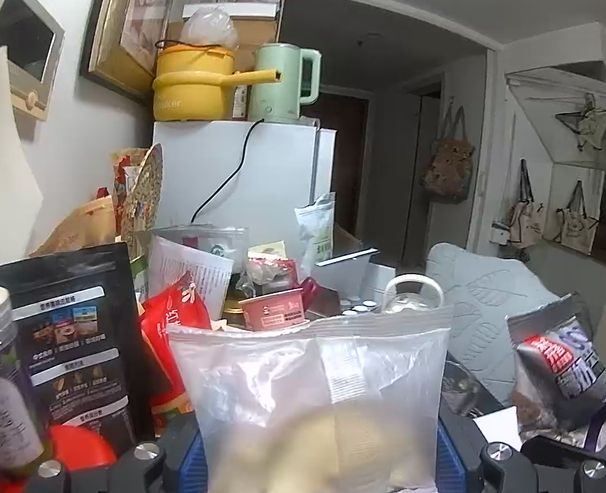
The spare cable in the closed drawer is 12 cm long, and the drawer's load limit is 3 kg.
Operator: Kindly provide the distance between the white fridge at [264, 179] and the spot at pixel [190, 480]. Use a full sentence.
Robot: The white fridge at [264, 179] and the spot at pixel [190, 480] sit about 92.4 centimeters from each other.
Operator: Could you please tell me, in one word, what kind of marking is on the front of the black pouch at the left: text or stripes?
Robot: Text
Operator: Estimate how far the yellow pot at [196, 81] lies from the point at [87, 453] in the physical scene. Use a full sentence.
Robot: distance from the point at [87, 453] to the yellow pot at [196, 81] is roughly 86.2 centimeters
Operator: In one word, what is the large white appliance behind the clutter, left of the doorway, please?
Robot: Fridge
Operator: Is the black pouch at [87, 339] nearer the camera than the white fridge at [264, 179] is? (yes/no)
Robot: yes
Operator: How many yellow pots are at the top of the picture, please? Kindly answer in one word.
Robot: One
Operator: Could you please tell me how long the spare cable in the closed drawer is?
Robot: 12 cm
Operator: Roughly how far is the silver packet at [560, 367] from the black pouch at [87, 339] in the actual scene? Use a full sentence.
Robot: As the crow flies, the silver packet at [560, 367] to the black pouch at [87, 339] is 31.5 centimeters.
